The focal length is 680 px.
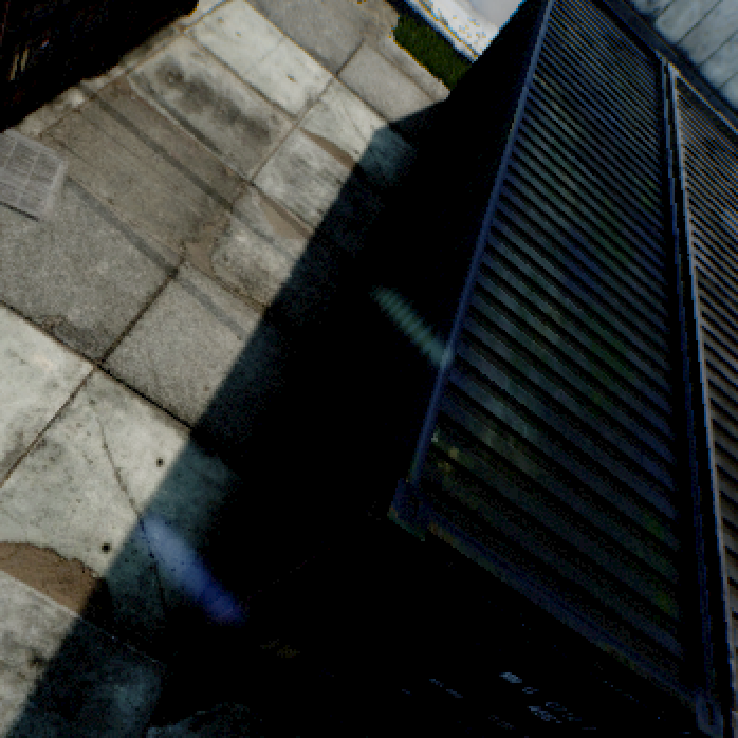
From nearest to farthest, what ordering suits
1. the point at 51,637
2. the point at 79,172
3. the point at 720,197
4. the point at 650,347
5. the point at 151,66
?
the point at 51,637, the point at 650,347, the point at 79,172, the point at 151,66, the point at 720,197

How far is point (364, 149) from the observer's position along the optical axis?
11539 mm

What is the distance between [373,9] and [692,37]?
17362mm

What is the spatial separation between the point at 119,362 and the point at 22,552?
7.02ft

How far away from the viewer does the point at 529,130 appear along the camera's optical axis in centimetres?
785

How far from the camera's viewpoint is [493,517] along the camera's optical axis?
4101 millimetres

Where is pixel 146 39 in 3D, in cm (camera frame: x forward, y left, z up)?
(965, 313, 452)

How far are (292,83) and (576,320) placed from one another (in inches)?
287

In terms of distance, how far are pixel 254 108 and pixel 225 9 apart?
7.38 ft

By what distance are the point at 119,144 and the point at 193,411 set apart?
3637 millimetres

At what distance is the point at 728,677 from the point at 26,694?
4.85m

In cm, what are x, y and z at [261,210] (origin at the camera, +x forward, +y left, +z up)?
(911, 147, 205)

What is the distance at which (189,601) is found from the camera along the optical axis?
5.65 m

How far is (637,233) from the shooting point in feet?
26.4

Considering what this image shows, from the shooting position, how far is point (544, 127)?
8153 mm

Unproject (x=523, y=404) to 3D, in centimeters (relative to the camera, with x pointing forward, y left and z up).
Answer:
(493, -108, -28)

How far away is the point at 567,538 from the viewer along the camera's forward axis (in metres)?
4.41

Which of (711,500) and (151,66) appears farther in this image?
(151,66)

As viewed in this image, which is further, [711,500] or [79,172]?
[79,172]

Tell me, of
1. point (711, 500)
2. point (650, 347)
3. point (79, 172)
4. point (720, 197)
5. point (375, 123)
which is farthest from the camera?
point (375, 123)

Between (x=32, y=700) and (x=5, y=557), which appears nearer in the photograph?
(x=32, y=700)

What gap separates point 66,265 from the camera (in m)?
6.81

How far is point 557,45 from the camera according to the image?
33.2 ft
